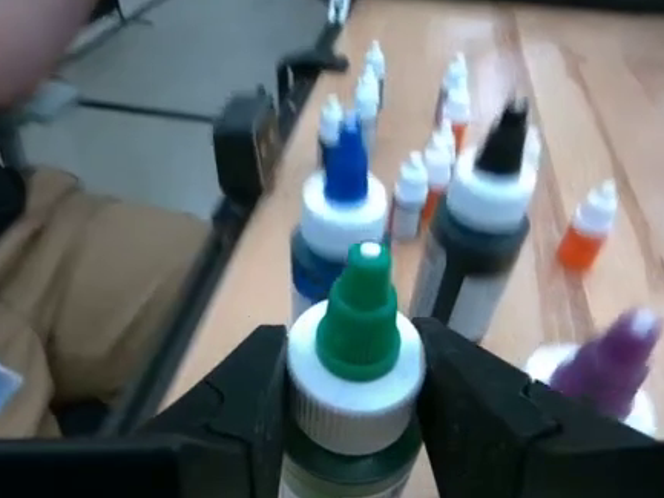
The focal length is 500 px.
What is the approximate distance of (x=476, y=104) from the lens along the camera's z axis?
41.7cm

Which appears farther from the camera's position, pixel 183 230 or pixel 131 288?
pixel 183 230

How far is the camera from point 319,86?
43.0 cm

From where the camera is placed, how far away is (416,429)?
3.83 inches

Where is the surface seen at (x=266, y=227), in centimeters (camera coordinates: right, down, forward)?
(-3.9, -1.3, 29.1)

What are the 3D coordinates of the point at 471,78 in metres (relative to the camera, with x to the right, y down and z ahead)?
(0.124, -0.152, 0.453)

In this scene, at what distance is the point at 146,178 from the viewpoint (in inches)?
64.57

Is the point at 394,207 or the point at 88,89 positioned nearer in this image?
the point at 394,207

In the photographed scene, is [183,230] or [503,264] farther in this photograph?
[183,230]

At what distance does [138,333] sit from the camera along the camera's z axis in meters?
0.529

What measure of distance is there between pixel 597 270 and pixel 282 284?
17.1 cm

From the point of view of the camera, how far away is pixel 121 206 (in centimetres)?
64.4

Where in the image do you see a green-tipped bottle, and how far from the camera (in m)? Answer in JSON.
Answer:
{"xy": [356, 376], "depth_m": 0.086}

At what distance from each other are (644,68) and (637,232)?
0.263m

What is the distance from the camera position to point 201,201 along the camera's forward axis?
156.2 cm

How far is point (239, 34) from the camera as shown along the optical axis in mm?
2607

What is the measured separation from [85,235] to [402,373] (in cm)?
58.8

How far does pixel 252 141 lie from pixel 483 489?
0.767 ft
